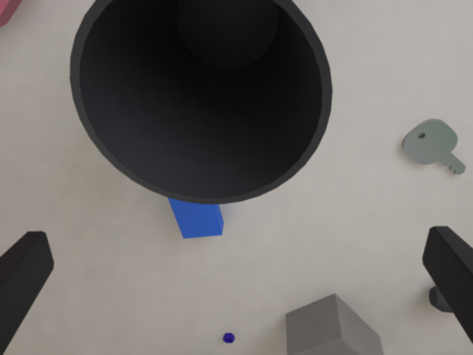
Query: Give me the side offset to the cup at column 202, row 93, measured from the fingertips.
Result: 1.7 cm left.
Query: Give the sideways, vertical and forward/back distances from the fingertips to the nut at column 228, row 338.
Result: Shift 0.7 cm left, 23.7 cm down and 17.1 cm forward.
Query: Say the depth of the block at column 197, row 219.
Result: Close to 27.3 cm.
